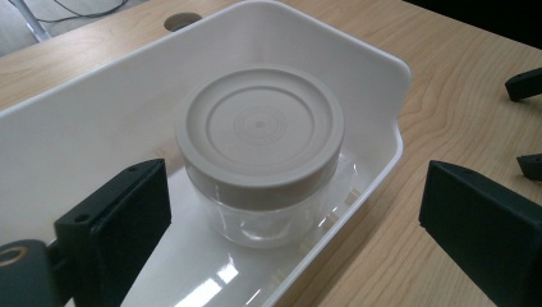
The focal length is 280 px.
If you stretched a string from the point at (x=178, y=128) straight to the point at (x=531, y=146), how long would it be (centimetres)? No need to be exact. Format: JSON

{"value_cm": 28}

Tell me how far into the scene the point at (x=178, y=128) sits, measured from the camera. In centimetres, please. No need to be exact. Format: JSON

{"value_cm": 12}

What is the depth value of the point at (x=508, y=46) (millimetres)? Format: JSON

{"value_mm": 319}

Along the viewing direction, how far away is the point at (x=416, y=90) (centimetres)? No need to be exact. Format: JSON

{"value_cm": 28}

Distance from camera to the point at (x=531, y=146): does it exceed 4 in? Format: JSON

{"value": true}

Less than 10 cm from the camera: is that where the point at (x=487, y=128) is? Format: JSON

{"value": false}

